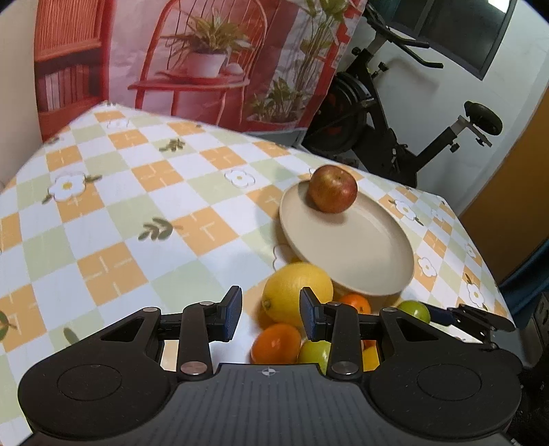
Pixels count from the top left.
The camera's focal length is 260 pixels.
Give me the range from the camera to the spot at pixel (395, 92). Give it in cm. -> 122.5 centimetres
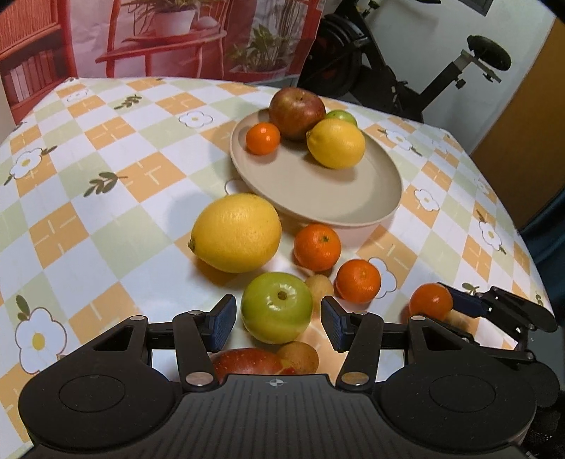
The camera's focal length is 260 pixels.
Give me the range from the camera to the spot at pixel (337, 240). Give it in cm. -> 20.8 centimetres
